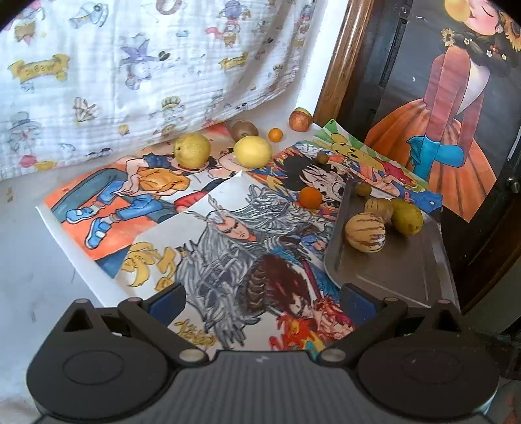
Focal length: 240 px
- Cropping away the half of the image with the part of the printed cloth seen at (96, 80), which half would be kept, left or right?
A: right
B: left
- A: right
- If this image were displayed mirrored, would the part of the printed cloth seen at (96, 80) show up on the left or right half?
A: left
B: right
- B: right
